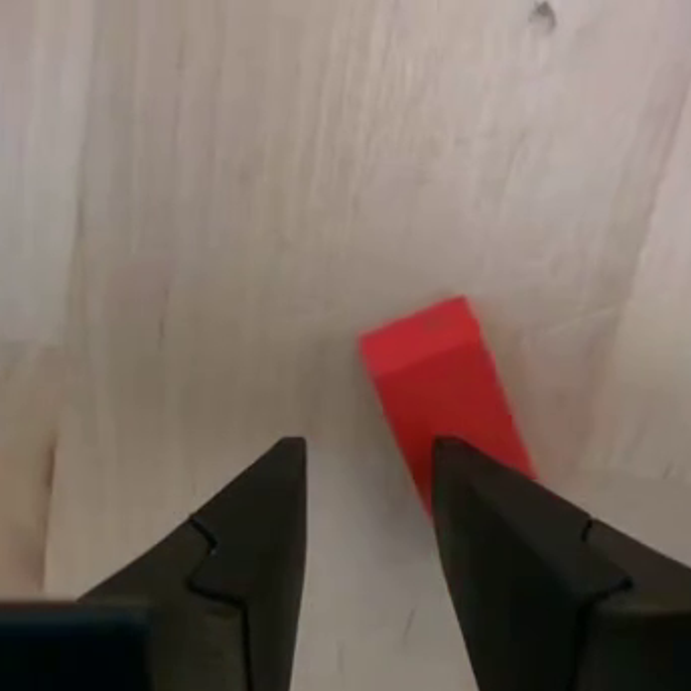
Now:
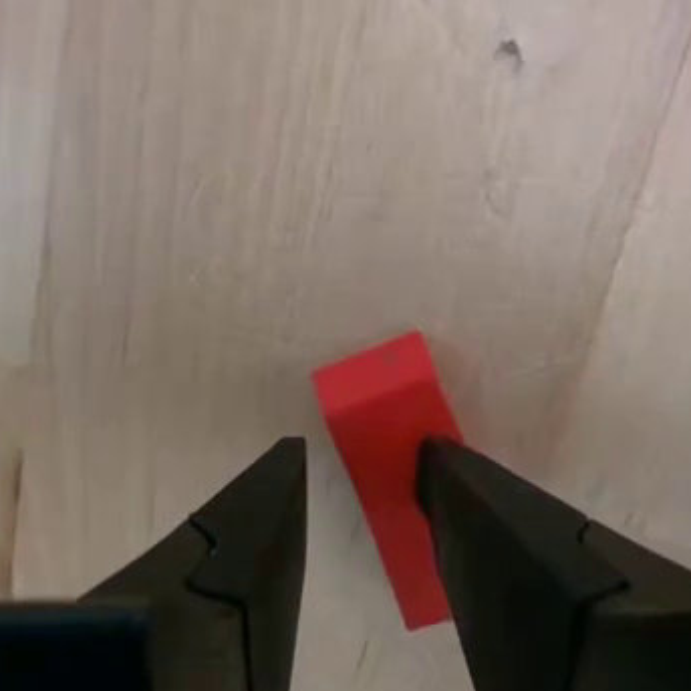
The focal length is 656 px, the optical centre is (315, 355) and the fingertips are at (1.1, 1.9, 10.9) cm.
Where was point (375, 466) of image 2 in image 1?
[421, 430]
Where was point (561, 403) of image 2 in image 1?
[597, 359]
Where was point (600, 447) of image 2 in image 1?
[637, 402]
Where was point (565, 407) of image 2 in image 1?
[601, 363]
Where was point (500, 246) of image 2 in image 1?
[537, 204]
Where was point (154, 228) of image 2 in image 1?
[191, 201]
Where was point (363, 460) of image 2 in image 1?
[410, 424]
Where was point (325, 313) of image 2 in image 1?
[368, 277]
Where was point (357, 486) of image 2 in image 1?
[403, 450]
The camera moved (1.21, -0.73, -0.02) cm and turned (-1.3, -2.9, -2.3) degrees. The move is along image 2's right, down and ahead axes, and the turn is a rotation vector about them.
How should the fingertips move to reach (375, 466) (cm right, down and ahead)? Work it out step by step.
Same point in image 1: (421, 430)
Lens distortion: small
Corrected for the turn = (421, 430) rotated by (1.3, 2.9, 2.3) degrees = (452, 420)
Disparity in x = 452 - 375 = 77 px
Pixels from centre = 452 - 315 = 137 px
Depth = (focal length * move right - pixels from centre * move ahead) / disparity = (656 * 1.21 - 137 * (-0.02)) / 77 = (793.76 - (-2.74)) / 77 = 796.5 / 77 = 10.3 cm
Right of the camera = (x - centre x) * depth / focal length = (375 - 315) * 10.3 / 656 = 0.9 cm
Down from the camera = (y - centre y) * depth / focal length = (466 - 355) * 10.3 / 656 = 1.7 cm
From the fingertips = (right, down, depth) - fingertips = (0.9, 1.7, 10.3) - (1.1, 1.9, 10.9) = (-0.2, -0.2, -0.6) cm
Would the fingertips close on that exact spot? yes
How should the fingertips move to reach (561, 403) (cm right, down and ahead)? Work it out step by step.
Same point in image 1: (597, 359)
Lens distortion: small
Corrected for the turn = (597, 359) rotated by (1.3, 2.9, 2.3) degrees = (637, 356)
Disparity in x = 637 - 561 = 76 px
Pixels from centre = 637 - 315 = 322 px
Depth = (focal length * move right - pixels from centre * move ahead) / disparity = (656 * 1.21 - 322 * (-0.02)) / 76 = (793.76 - (-6.44)) / 76 = 800.2 / 76 = 10.5 cm
Right of the camera = (x - centre x) * depth / focal length = (561 - 315) * 10.5 / 656 = 3.9 cm
Down from the camera = (y - centre y) * depth / focal length = (403 - 355) * 10.5 / 656 = 0.8 cm
From the fingertips = (right, down, depth) - fingertips = (3.9, 0.8, 10.5) - (1.1, 1.9, 10.9) = (2.8, -1.1, -0.4) cm
Would the fingertips close on that exact spot? maybe
